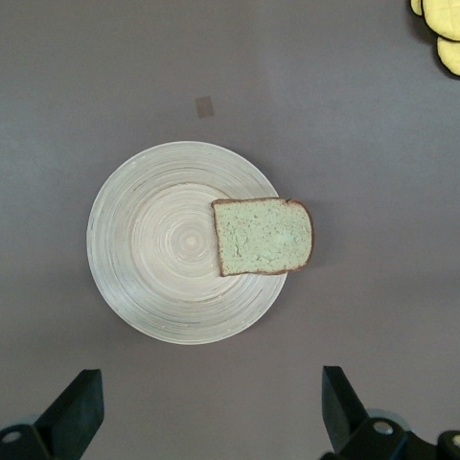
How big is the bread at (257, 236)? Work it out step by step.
Real size ~ 13.8 cm
Edges: (218, 239), (312, 233)
Size in the image = sqrt((312 - 218)**2 + (239 - 233)**2) = 94 px
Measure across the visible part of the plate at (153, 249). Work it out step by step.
Real size ~ 30.0 cm
Edges: (172, 143), (195, 344)
Size in the image = sqrt((195 - 172)**2 + (344 - 143)**2) = 202 px
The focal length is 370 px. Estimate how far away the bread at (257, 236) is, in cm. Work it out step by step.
Depth = focal length * real size / size in the image = 370 * 13.8 / 94 = 54.3 cm
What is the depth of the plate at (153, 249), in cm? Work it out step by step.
Depth = focal length * real size / size in the image = 370 * 30.0 / 202 = 55.0 cm
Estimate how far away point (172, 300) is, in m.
0.578
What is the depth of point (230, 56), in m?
0.545
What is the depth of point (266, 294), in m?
0.560
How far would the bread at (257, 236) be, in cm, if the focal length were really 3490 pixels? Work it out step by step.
Depth = focal length * real size / size in the image = 3490 * 13.8 / 94 = 512.4 cm
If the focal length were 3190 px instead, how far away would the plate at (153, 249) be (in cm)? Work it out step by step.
Depth = focal length * real size / size in the image = 3190 * 30.0 / 202 = 473.8 cm
